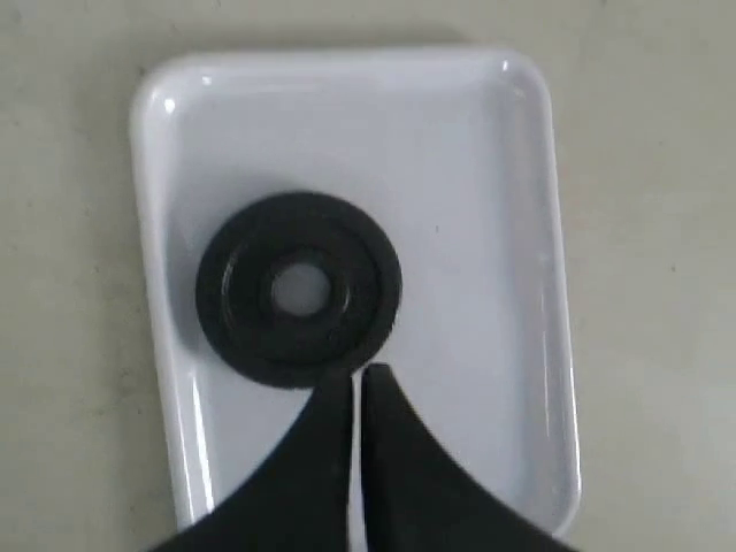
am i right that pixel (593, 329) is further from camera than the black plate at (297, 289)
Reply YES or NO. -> YES.
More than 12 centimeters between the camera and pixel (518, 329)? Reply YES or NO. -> YES.
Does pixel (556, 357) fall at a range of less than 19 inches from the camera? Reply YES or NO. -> YES.
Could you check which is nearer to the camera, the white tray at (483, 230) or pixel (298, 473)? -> pixel (298, 473)
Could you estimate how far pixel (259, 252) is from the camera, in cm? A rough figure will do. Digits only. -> 24
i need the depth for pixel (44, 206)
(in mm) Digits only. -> 236
